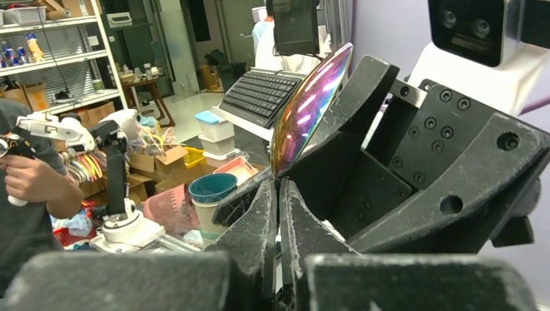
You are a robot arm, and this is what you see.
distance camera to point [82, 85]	132.9 in
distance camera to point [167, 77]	219.9 in
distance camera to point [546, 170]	23.9 in
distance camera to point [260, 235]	3.5 in
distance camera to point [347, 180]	8.3 in
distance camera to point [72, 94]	130.6 in
